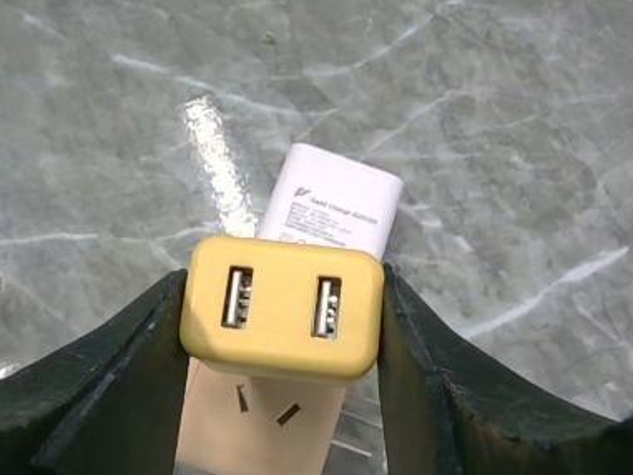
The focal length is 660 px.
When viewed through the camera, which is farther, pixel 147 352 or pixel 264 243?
pixel 264 243

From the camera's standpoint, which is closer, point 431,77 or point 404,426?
point 404,426

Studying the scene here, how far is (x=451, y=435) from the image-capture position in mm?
72

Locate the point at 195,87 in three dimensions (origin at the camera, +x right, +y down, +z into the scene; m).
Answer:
(-0.051, -0.064, 0.272)

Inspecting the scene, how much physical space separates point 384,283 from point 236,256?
0.031 m

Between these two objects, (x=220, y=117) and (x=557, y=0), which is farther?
(x=557, y=0)

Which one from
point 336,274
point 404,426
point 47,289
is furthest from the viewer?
point 47,289

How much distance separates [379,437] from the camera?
0.802ft

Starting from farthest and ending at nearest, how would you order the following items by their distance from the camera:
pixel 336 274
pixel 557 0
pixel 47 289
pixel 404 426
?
pixel 557 0, pixel 47 289, pixel 336 274, pixel 404 426

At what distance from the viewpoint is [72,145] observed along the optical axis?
0.860 ft

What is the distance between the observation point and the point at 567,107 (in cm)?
28.3

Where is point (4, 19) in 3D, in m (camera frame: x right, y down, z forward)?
(-0.135, -0.094, 0.273)

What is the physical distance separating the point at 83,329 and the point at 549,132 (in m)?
0.207

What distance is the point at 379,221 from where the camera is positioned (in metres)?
0.235

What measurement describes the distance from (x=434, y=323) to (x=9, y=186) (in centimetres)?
20.6

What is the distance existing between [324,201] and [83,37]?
13.2cm

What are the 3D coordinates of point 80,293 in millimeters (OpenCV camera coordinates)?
(-90, 21, 248)

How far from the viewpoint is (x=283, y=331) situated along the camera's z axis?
129 mm

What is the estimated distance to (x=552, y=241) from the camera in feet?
0.879

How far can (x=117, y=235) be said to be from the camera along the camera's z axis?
0.836 feet

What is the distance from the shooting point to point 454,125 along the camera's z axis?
0.277m

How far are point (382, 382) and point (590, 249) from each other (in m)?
0.173

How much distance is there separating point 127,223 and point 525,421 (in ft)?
0.696
